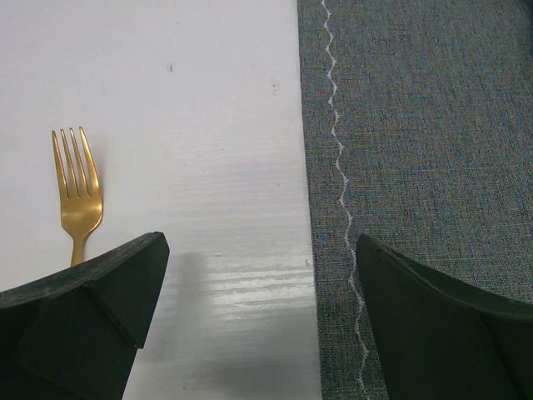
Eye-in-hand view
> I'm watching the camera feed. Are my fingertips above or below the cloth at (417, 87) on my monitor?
Below
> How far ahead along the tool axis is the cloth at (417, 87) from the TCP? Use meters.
0.118 meters
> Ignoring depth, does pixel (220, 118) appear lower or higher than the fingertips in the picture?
Higher
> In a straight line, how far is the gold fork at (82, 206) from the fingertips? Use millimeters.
119 millimeters
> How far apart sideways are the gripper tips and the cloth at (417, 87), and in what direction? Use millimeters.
Right: 102 millimeters
